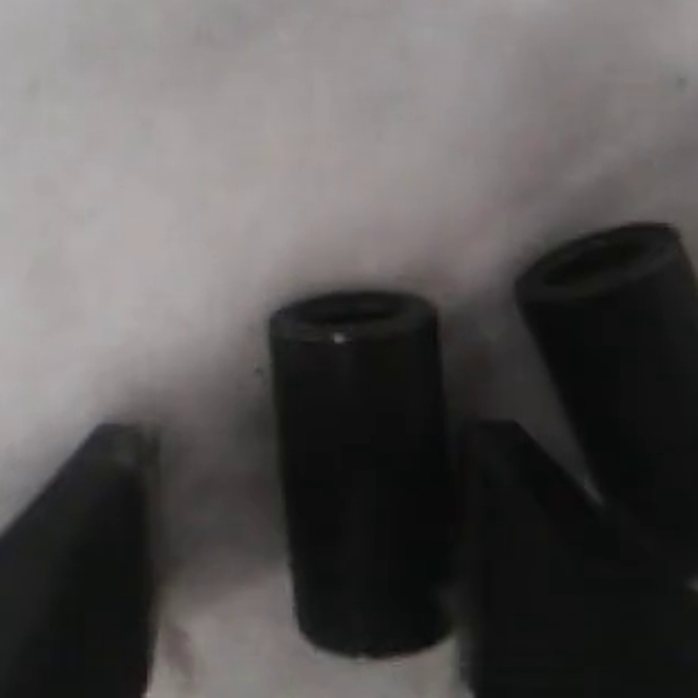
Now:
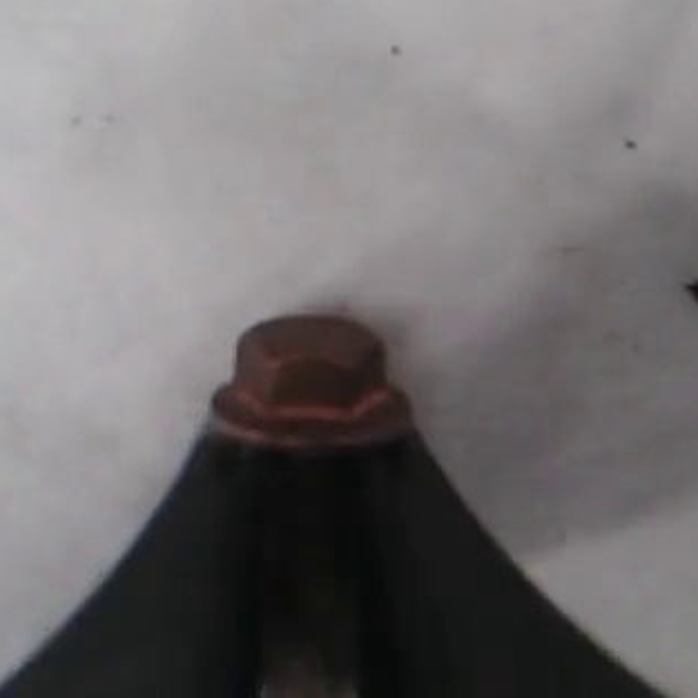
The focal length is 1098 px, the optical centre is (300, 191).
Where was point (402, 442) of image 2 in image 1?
on the gripper
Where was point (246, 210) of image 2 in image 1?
out of view
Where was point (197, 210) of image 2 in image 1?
out of view
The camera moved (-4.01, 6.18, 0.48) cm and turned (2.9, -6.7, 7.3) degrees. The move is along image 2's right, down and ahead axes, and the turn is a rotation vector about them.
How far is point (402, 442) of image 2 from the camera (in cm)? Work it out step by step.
Match in image 1: it moves with the camera, so can't triangulate
Depth ≈ 10.8 cm
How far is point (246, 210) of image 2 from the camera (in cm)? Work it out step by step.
Match in image 1: out of view, so can't triangulate
Depth ≈ 12.5 cm
